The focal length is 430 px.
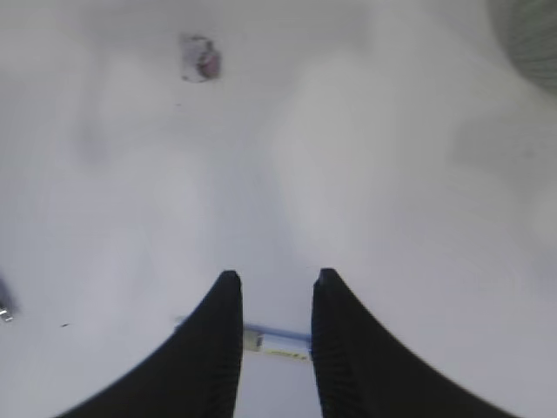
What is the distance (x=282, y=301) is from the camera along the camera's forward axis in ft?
0.912

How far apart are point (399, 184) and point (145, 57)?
0.173 m

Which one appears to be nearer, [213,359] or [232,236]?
[213,359]

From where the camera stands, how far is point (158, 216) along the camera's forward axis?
27.1cm

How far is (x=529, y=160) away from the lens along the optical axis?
265mm

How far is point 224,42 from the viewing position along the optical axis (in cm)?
25.6

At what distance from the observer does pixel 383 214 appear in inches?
10.62

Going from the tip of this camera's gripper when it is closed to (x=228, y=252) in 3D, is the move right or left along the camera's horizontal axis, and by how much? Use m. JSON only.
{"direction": "left", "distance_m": 0.032}

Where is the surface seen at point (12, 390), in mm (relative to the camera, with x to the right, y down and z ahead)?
(-182, 135, 291)

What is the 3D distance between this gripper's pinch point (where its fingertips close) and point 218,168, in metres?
0.155

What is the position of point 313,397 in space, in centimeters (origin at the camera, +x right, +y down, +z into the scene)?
(2.2, 13.7, 28.7)

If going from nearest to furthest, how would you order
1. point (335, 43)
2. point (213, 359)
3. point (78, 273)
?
point (213, 359)
point (335, 43)
point (78, 273)

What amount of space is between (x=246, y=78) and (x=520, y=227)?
0.194 metres

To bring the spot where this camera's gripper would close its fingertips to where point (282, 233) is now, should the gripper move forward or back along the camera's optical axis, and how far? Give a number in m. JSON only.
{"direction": "forward", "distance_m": 0.151}

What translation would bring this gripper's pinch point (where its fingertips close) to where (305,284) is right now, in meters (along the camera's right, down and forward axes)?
(0.017, 0.034, 0.155)

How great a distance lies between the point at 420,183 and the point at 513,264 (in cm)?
7.9

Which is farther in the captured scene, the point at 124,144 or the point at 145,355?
the point at 145,355

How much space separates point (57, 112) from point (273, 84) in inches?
5.21

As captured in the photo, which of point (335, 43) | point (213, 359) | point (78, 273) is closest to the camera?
point (213, 359)

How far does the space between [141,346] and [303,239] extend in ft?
0.424

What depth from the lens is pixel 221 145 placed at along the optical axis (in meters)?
0.264

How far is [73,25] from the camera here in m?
0.254

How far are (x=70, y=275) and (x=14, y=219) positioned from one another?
49 millimetres

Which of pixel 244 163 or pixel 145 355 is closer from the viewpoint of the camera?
pixel 244 163

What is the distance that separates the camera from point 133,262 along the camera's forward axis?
276 mm

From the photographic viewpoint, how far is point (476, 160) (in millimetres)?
265

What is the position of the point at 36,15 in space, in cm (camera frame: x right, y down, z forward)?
(-14.4, -10.4, 25.3)
